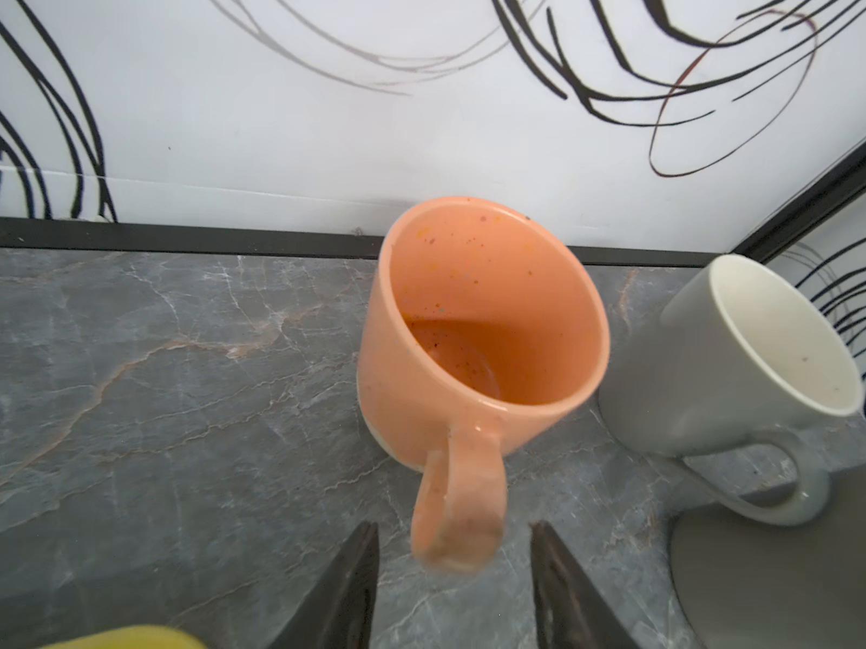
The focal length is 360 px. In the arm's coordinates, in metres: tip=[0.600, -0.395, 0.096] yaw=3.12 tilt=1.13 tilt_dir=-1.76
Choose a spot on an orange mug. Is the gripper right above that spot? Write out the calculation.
Orange mug: pixel (446, 406)
Going straight down, the gripper lands at: (451, 541)
Error right in the image ≈ -0.004 m
Error up in the image ≈ 0.032 m
Image right, in the arm's axes = (cos(yaw), sin(yaw)) = (cos(3.12), sin(3.12)) = (-1.000, 0.022)
Image up, in the arm's axes = (-sin(yaw), cos(yaw)) = (-0.022, -1.000)
Move = error right · image right + error up · image up = -0.004 · (-1.000, 0.022) + 0.032 · (-0.022, -1.000) = (0.003, -0.032) m
Goal = tip + move = (0.600, -0.395) + (0.003, -0.032) = (0.603, -0.427) m
Length of the move = √(0.003² + (-0.032)²) = 0.032 m
Lined up (within 0.02 m)? 0.032 ≥ 0.02, so no
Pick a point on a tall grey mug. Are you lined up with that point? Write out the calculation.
Tall grey mug: pixel (738, 370)
Going straight down, the gripper lands at: (451, 541)
Error right in the image ≈ 0.120 m
Error up in the image ≈ 0.061 m
Image right, in the arm's axes = (cos(yaw), sin(yaw)) = (cos(3.12), sin(3.12)) = (-1.000, 0.022)
Image up, in the arm's axes = (-sin(yaw), cos(yaw)) = (-0.022, -1.000)
Move = error right · image right + error up · image up = 0.120 · (-1.000, 0.022) + 0.061 · (-0.022, -1.000) = (-0.121, -0.058) m
Goal = tip + move = (0.600, -0.395) + (-0.121, -0.058) = (0.479, -0.453) m
Length of the move = √((-0.121)² + (-0.058)²) = 0.134 m
Lined up (within 0.02 m)? 0.134 ≥ 0.02, so no
